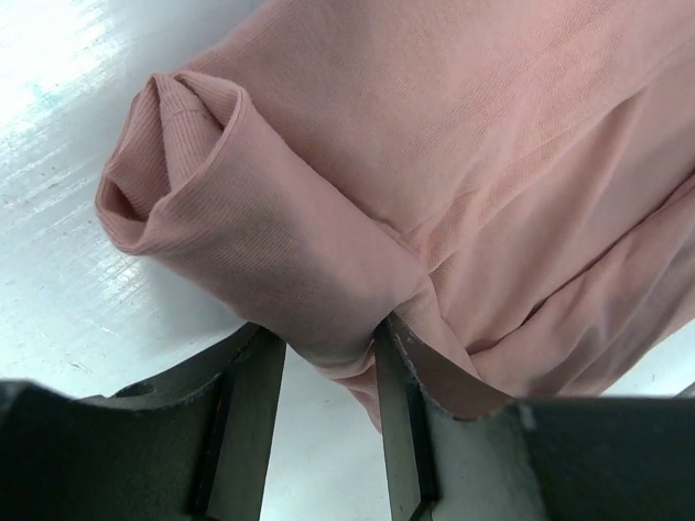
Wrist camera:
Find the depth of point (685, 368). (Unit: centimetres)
29.4 cm

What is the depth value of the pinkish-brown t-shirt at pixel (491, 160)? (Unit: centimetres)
14.4 cm

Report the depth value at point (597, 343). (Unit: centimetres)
20.1 cm

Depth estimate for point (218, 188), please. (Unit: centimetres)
9.6 cm

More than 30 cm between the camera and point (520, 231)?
no

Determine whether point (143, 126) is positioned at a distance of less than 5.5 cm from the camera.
no

